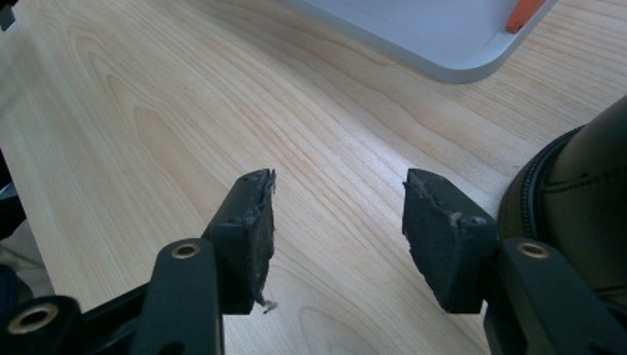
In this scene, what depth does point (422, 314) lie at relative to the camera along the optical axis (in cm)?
13.9

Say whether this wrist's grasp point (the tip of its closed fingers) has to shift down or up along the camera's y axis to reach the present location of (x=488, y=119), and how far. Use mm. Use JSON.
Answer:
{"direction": "up", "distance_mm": 35}

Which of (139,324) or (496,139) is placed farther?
(496,139)

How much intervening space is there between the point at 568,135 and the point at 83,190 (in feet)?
0.987

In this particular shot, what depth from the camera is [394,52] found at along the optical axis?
0.593ft

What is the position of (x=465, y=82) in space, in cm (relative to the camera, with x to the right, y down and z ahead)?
(7.8, -4.9, 16.4)

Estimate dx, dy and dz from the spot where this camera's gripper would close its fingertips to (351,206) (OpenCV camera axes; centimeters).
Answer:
(1.1, 0.9, 5.4)

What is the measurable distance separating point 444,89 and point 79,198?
0.881 ft

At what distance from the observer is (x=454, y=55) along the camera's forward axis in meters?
0.161

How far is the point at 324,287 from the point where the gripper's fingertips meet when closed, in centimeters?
6.6

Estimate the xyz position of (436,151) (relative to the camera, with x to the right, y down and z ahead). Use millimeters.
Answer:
(61, -13, 159)

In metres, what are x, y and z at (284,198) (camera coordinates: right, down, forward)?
(-0.016, 0.012, 0.181)

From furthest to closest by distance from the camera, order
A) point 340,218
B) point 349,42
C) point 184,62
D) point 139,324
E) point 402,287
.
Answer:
1. point 184,62
2. point 349,42
3. point 340,218
4. point 402,287
5. point 139,324

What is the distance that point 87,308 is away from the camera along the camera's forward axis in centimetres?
21.0

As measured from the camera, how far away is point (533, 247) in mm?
67

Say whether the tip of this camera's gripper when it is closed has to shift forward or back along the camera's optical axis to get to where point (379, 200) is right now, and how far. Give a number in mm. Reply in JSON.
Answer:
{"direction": "forward", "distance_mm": 50}

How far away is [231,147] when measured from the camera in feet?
0.679

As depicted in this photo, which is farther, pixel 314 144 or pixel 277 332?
pixel 314 144

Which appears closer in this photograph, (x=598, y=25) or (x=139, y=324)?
(x=139, y=324)

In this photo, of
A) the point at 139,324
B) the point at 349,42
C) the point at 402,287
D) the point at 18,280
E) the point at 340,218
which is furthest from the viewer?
the point at 18,280

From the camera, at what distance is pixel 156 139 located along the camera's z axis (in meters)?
0.235

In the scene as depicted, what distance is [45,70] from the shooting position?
329 millimetres

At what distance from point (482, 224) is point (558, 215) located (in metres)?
0.044

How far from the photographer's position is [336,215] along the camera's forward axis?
168 millimetres

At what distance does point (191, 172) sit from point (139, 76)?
0.383 ft

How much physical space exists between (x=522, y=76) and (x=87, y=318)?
19.0 centimetres

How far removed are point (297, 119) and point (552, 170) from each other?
13.1 cm
